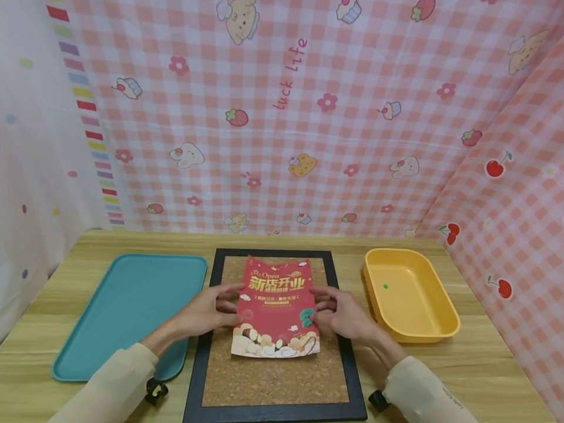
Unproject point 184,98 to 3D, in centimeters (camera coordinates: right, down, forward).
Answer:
(-18.5, -23.7, 56.2)

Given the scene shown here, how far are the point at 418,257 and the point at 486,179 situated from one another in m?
0.25

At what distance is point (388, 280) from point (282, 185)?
1.214ft

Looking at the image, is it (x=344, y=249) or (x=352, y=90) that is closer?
(x=352, y=90)

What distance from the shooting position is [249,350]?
545 millimetres

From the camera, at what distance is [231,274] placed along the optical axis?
0.71 meters

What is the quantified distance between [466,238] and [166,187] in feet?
2.52

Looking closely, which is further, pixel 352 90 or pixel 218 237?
pixel 218 237

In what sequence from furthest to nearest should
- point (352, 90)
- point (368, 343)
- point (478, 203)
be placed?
point (478, 203) > point (352, 90) > point (368, 343)

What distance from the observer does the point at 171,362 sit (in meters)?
0.55

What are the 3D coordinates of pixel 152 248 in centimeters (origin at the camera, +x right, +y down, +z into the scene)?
(-33.3, 10.6, 76.4)

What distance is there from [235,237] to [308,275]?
24.8 centimetres

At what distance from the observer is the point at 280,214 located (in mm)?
794

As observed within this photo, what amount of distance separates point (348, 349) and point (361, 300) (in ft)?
0.64

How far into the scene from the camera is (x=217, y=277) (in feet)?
2.28

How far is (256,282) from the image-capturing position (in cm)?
67.2

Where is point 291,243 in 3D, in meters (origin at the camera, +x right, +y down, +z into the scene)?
(0.026, 0.096, 0.801)

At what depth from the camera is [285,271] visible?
704 millimetres

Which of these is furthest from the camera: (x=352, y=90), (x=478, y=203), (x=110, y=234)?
(x=110, y=234)

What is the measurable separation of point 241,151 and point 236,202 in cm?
16.2

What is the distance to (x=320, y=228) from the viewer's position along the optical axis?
0.83m

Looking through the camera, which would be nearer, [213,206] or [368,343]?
[368,343]

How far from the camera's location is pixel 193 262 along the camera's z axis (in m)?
0.73
